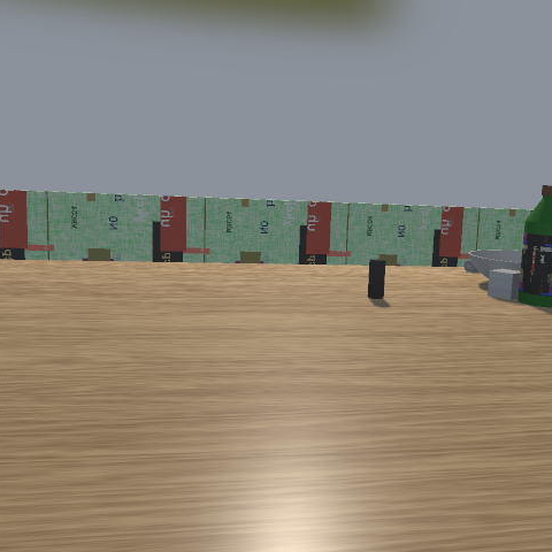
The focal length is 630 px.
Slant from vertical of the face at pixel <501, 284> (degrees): 0
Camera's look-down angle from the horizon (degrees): 9
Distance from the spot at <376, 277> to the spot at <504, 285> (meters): 0.186
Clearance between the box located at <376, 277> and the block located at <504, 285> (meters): 0.161
